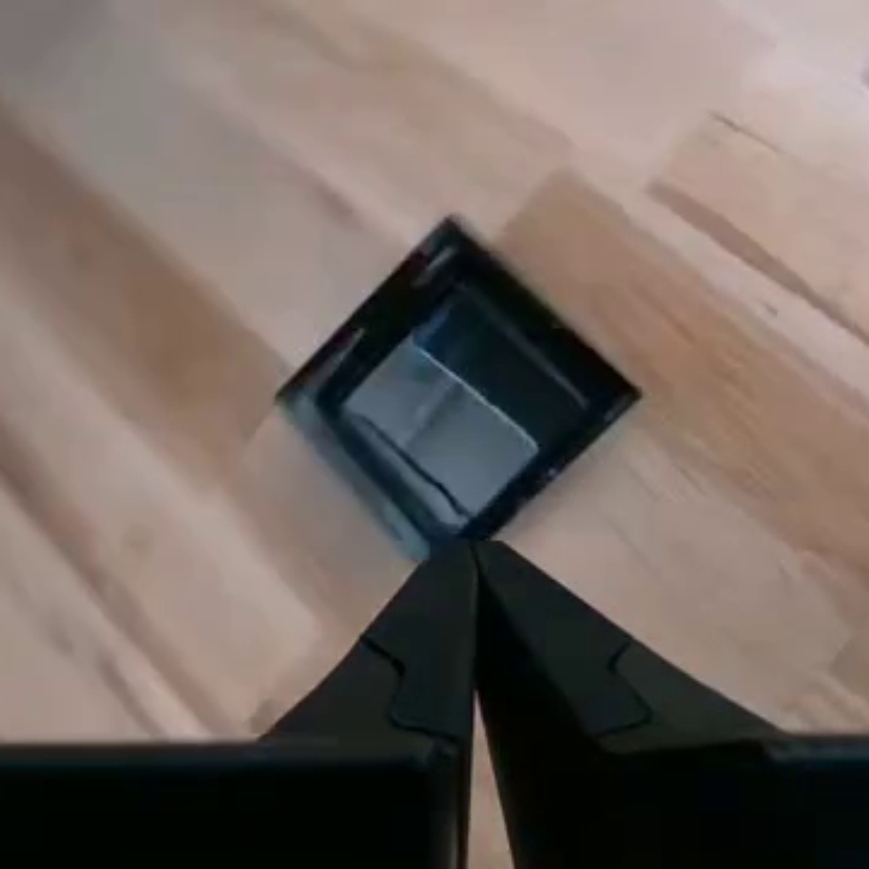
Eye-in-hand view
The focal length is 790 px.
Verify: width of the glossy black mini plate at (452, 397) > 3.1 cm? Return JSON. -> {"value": true}
